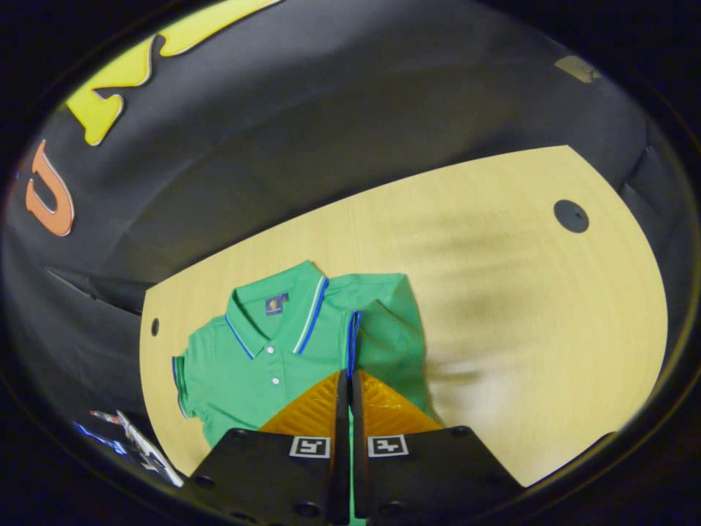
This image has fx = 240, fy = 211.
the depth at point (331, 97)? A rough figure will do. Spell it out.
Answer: eighteen centimetres
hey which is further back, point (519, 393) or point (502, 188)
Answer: point (502, 188)
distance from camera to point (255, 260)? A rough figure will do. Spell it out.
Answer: thirty-seven centimetres
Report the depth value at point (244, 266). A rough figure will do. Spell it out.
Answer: thirty-seven centimetres
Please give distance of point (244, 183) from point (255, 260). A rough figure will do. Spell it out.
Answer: fifteen centimetres
